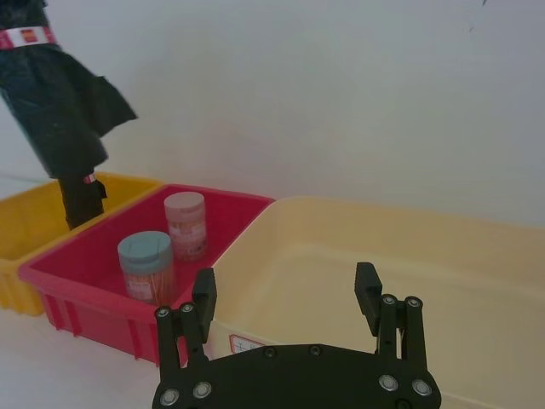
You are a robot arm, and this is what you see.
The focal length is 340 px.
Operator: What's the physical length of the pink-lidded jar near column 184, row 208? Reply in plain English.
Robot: The object referred to as the pink-lidded jar near column 184, row 208 is roughly 0.085 m long.
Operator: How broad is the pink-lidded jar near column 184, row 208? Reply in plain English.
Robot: The physical width of the pink-lidded jar near column 184, row 208 comes out to 0.044 m.
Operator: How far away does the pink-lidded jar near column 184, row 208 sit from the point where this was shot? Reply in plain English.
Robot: The pink-lidded jar near column 184, row 208 appears at a camera distance of 0.396 m.
